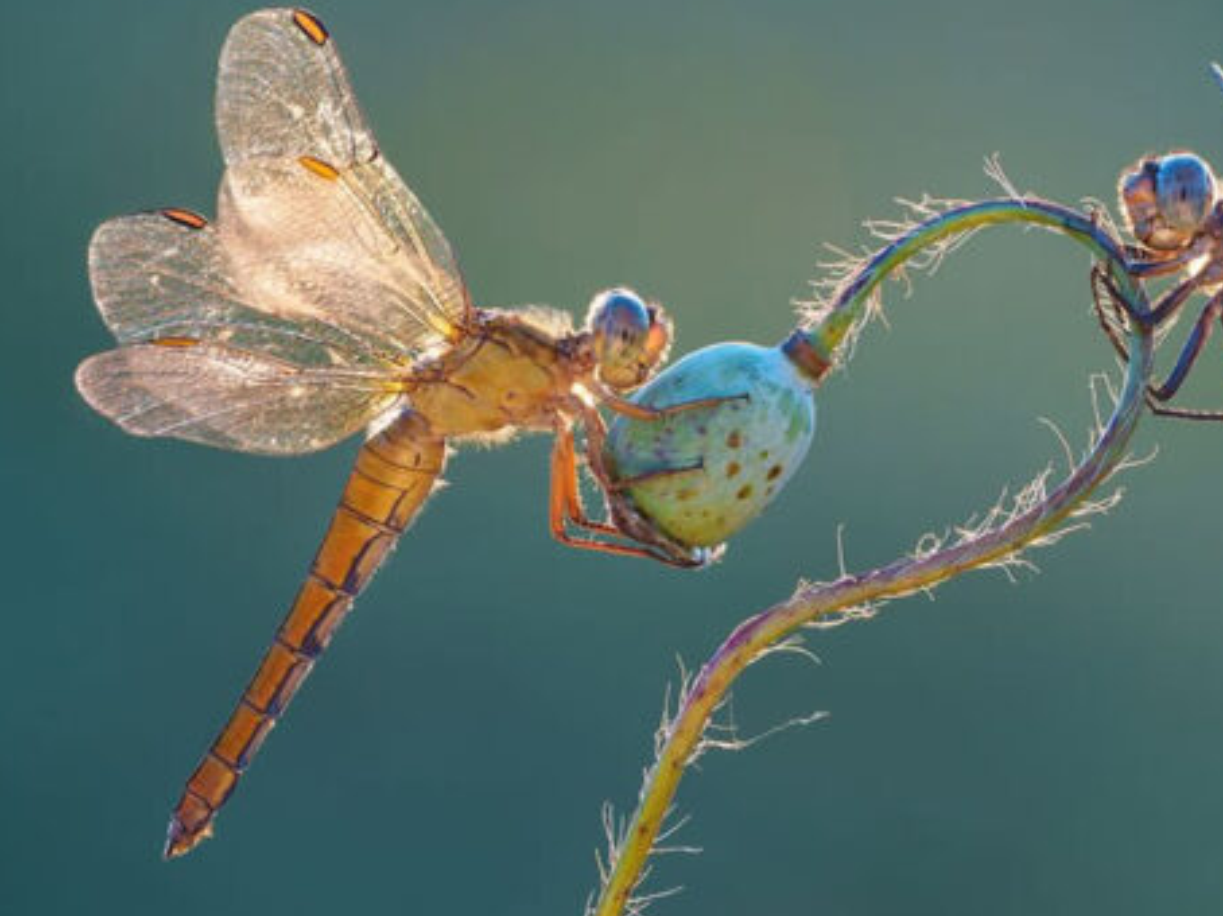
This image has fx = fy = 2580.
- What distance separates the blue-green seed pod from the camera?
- 15.8 centimeters
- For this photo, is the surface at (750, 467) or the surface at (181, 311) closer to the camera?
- the surface at (750, 467)
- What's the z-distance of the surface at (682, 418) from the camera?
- 15.9 centimeters
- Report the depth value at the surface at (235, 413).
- 18.6 centimeters
